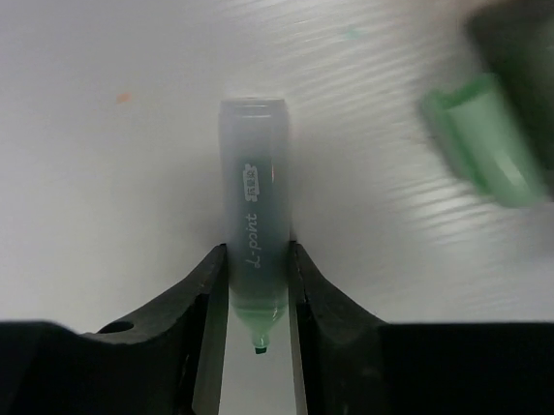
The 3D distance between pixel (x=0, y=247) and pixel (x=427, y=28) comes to 7.6 inches.
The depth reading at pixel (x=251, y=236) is 5.5 inches.
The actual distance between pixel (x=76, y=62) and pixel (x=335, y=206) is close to 4.2 inches.
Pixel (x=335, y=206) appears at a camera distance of 5.7 inches.
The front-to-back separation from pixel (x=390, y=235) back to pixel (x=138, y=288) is 0.9 inches.
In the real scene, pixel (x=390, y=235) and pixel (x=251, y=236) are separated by 2.1 inches, point to point.
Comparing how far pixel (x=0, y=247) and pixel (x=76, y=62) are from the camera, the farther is pixel (x=0, y=247).
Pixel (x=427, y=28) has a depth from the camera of 4.8 inches.
